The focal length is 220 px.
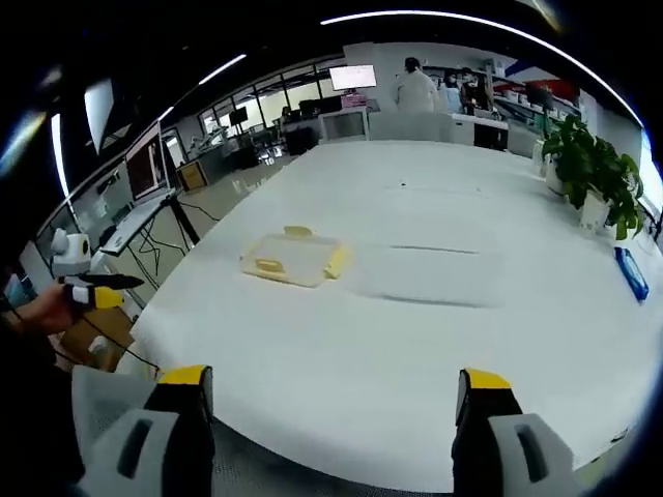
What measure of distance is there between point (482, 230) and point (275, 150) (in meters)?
4.90

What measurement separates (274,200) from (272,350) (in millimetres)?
466

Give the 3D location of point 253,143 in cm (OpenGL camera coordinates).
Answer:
(-181.4, 275.6, -416.0)

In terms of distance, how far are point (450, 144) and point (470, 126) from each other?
71.34 inches

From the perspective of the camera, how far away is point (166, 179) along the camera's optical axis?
0.47 meters

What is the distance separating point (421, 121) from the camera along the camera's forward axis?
0.87 meters

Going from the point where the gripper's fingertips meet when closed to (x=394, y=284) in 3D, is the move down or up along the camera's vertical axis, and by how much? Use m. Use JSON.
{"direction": "up", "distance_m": 0.028}

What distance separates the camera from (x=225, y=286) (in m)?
0.36

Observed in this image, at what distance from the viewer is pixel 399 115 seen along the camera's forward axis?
2.902ft

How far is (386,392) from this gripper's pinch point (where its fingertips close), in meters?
0.11

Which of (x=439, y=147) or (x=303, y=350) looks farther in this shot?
(x=439, y=147)

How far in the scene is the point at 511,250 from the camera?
29.0 centimetres

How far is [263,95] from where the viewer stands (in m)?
3.94

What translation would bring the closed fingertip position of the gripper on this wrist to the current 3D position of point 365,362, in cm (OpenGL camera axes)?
(2.4, -5.4, -9.6)

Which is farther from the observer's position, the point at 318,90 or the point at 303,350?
the point at 318,90

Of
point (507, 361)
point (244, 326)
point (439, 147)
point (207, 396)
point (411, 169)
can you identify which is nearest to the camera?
point (207, 396)

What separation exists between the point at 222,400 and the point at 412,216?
1.459 feet

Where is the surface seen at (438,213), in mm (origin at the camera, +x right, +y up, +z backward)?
(217, 105, -403)

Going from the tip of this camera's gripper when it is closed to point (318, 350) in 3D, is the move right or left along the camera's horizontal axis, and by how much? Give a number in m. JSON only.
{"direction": "left", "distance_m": 0.029}

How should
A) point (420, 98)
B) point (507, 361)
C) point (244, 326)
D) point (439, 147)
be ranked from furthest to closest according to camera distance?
1. point (420, 98)
2. point (439, 147)
3. point (244, 326)
4. point (507, 361)

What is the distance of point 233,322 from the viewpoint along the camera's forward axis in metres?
0.30

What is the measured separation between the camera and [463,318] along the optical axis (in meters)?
0.23

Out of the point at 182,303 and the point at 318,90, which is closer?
the point at 182,303

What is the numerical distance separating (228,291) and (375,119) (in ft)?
3.51

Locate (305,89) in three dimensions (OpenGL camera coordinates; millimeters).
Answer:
(-661, 4112, -3865)

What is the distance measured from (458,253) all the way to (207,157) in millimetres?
5017

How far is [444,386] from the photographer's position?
0.18 metres
